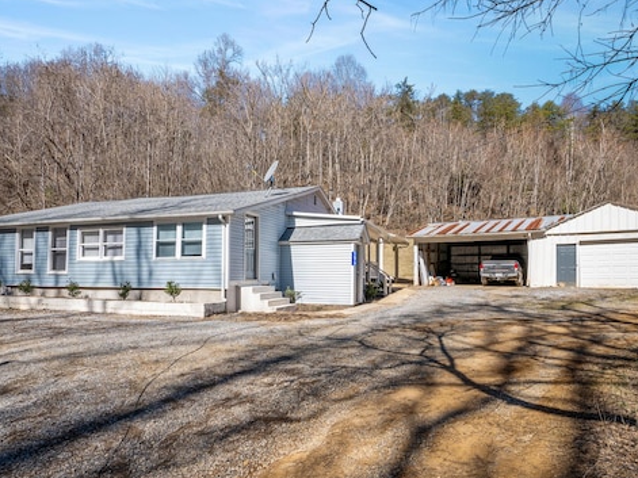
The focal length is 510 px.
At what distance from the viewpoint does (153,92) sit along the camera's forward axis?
30.6 metres

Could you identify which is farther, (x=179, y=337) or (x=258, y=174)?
(x=258, y=174)

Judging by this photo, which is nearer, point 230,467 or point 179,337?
point 230,467

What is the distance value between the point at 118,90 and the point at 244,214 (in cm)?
2004

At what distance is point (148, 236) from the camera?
14875mm

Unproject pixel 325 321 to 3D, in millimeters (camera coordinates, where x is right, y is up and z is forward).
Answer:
(148, -1910, 11904)

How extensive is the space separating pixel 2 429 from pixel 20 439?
38 centimetres

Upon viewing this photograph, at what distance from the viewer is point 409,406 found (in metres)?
5.20

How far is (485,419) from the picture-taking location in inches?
187

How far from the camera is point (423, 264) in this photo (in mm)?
23998

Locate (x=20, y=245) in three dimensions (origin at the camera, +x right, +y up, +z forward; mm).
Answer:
(-10007, -225, 16869)

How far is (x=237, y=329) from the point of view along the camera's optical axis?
10353 mm

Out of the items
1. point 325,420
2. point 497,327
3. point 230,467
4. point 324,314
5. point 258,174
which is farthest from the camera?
point 258,174

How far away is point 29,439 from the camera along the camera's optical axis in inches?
178

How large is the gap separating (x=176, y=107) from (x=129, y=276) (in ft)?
60.3

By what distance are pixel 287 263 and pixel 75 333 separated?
785 cm

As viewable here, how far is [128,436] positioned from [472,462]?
2.94m

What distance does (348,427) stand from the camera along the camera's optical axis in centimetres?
471

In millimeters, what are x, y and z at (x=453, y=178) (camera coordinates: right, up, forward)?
(8616, 3937, 33366)

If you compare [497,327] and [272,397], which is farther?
[497,327]

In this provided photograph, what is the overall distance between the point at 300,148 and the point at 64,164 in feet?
44.7

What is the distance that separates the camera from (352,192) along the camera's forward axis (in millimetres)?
31354

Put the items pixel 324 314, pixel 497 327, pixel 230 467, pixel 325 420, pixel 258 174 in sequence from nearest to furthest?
pixel 230 467, pixel 325 420, pixel 497 327, pixel 324 314, pixel 258 174
